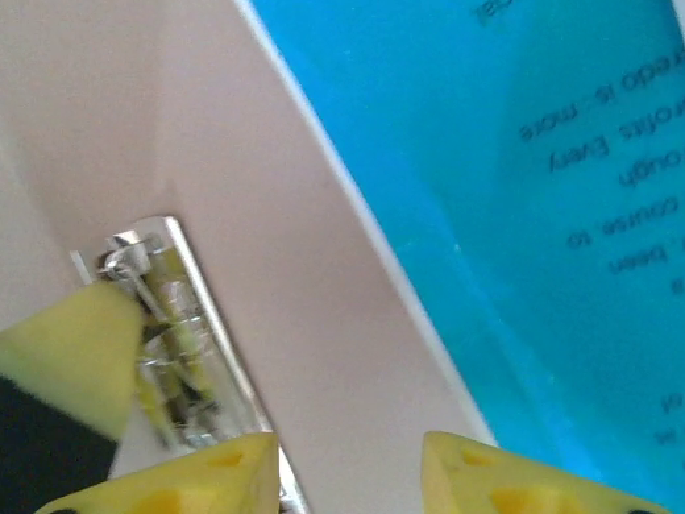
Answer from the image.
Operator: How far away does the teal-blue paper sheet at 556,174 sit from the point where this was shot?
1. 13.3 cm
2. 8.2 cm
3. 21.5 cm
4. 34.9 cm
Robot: 2
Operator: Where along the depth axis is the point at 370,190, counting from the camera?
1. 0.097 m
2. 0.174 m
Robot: 1
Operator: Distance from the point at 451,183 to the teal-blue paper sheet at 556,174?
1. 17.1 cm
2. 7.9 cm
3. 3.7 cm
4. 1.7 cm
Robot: 4
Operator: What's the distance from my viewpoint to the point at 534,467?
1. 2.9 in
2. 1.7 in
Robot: 1
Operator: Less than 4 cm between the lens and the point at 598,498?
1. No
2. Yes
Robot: 1
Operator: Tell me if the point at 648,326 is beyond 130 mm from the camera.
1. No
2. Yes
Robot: 1
